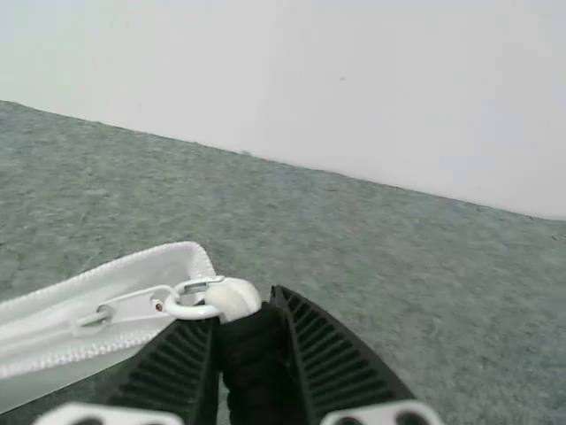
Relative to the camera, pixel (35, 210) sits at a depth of 42cm.
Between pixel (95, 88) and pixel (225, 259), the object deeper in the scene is pixel (95, 88).
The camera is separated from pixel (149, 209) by 46cm.
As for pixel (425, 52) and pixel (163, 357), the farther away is pixel (425, 52).
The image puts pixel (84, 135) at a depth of 54cm.
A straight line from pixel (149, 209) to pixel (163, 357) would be 39cm long.
